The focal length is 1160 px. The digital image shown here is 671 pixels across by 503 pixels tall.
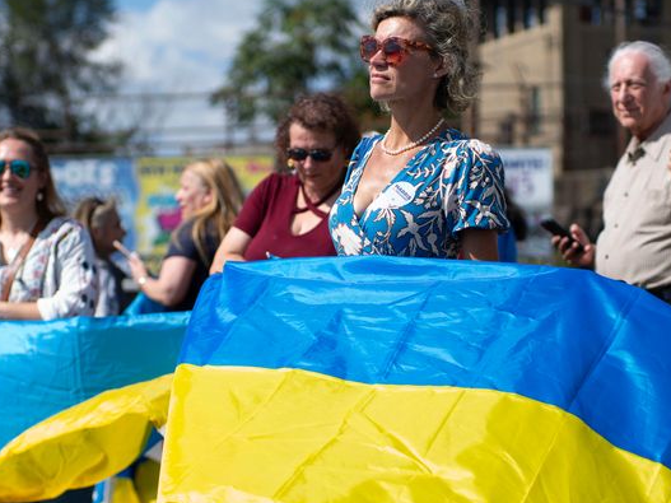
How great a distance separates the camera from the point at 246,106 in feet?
104

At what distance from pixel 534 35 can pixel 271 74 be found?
9788mm

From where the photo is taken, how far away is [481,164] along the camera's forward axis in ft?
9.33

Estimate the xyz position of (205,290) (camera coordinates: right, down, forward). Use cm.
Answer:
(-35, 11, 313)

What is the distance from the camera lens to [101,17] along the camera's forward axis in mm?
45820

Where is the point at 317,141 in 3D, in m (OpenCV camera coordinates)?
(-0.06, -0.39, 4.11)

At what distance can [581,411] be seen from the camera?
2438mm

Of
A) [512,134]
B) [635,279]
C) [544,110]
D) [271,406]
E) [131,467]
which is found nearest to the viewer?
[271,406]

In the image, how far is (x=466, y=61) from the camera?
3.07m

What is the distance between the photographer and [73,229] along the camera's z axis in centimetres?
449

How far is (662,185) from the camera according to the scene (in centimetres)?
396

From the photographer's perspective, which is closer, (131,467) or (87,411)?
(87,411)

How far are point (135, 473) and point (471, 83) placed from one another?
2804mm

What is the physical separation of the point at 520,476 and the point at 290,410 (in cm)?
54

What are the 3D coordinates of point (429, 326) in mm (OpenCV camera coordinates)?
(215, 172, 2636)

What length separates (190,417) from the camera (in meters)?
2.62

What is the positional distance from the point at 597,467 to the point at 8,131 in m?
2.99

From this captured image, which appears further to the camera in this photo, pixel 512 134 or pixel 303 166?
pixel 512 134

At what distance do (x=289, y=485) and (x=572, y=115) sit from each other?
27305 mm

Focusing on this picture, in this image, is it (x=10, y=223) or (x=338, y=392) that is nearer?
(x=338, y=392)

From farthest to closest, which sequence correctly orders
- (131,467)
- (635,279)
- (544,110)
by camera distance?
1. (544,110)
2. (131,467)
3. (635,279)

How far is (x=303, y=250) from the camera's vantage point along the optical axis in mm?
3950

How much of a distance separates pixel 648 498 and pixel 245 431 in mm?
870
